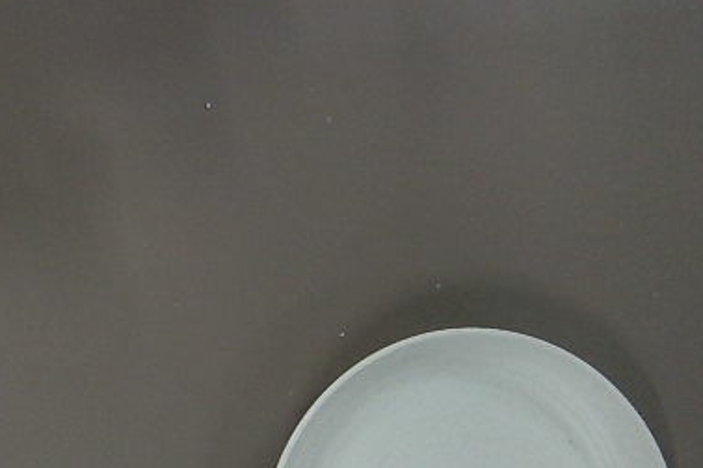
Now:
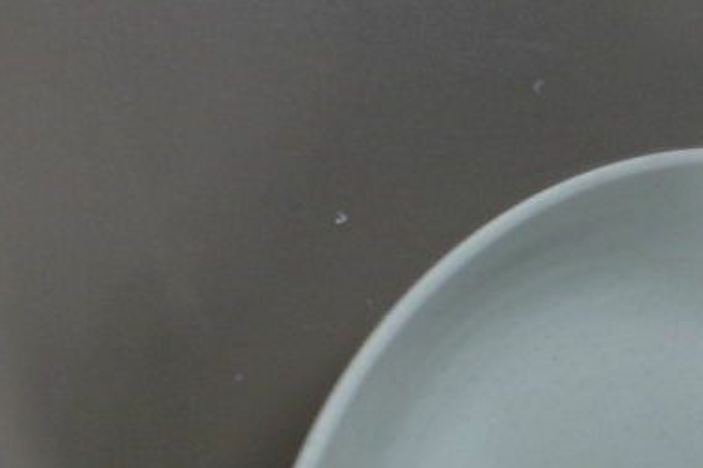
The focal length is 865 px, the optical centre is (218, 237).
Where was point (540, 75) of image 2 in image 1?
[436, 280]
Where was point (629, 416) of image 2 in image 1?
[453, 434]
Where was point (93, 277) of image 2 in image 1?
[234, 345]
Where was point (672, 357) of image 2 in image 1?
[477, 411]
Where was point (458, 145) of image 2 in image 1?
[394, 307]
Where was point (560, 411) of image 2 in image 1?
[421, 426]
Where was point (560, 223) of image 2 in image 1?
[425, 349]
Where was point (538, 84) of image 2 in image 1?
[435, 284]
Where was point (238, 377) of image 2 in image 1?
[287, 392]
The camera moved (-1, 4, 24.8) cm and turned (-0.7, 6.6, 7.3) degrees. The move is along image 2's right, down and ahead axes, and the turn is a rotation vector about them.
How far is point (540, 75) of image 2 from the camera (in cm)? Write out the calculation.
Match in image 1: (436, 280)
Lens distortion: small
Without the rotation = (436, 280) rotated by (0.7, -6.6, -7.3) degrees = (336, 247)
Shift in x = 336 - 540 = -204 px
Pixels from centre = 336 - 218 = 118 px
Depth = (focal length * move right - pixels from centre * move ahead) / shift = (865 * (-1) - 118 * 24.8) / (-204) = (-865 - 2926.4) / (-204) = -3791.4 / (-204) = 18.6 cm
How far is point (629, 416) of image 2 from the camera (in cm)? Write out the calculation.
Match in image 1: (453, 434)
Lens distortion: small
Without the rotation = (453, 434) rotated by (0.7, -6.6, -7.3) degrees = (370, 394)
Shift in x = 370 - 629 = -259 px
Pixels from centre = 370 - 218 = 152 px
Depth = (focal length * move right - pixels from centre * move ahead) / shift = (865 * (-1) - 152 * 24.8) / (-259) = (-865 - 3769.6) / (-259) = -4634.6 / (-259) = 17.9 cm
